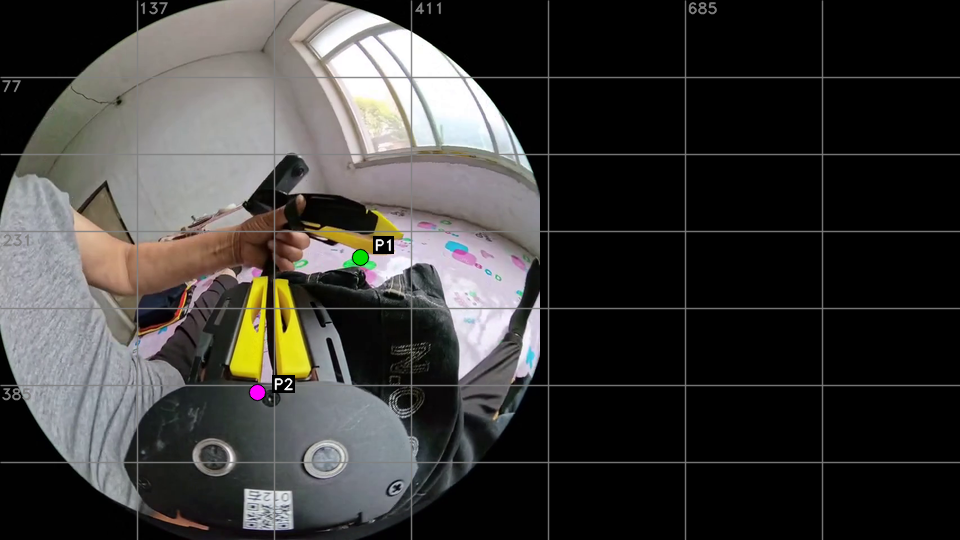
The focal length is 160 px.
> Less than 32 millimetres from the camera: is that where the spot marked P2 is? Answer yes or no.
No
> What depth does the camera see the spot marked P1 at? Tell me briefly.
It's 1036 millimetres away.
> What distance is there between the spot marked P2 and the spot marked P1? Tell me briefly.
~1192 millimetres
